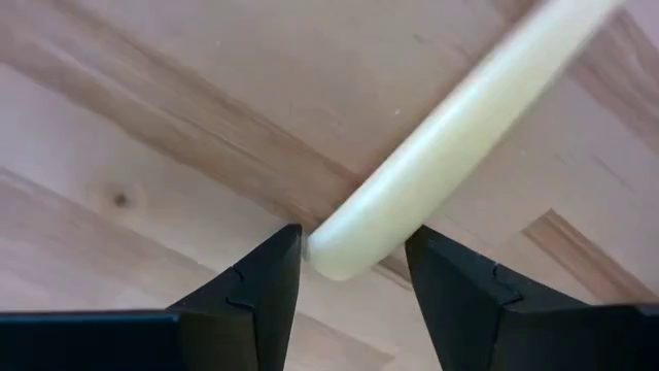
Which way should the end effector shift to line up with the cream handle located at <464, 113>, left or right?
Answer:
right
